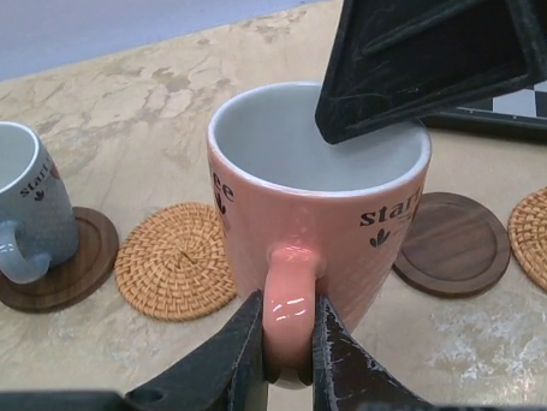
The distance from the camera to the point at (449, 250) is 0.32 m.
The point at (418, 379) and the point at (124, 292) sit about 0.20 m from each other.
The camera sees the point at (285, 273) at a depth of 0.12 m.
